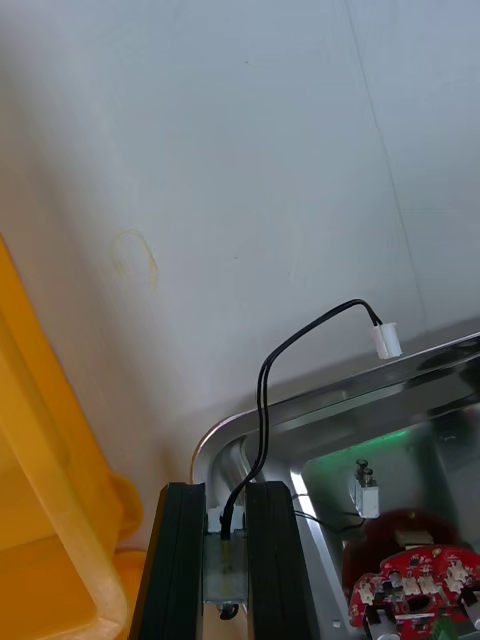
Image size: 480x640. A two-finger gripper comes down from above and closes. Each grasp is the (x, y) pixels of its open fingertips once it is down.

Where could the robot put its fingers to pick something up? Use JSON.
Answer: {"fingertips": [[338, 492], [390, 489]]}

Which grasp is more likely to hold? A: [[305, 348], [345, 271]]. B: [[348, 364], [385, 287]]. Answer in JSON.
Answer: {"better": "B", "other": "misses"}

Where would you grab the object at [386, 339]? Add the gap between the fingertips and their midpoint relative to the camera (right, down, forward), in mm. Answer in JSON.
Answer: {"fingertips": [[340, 362], [399, 293]], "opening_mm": 47, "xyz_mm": [74, 10, 209]}

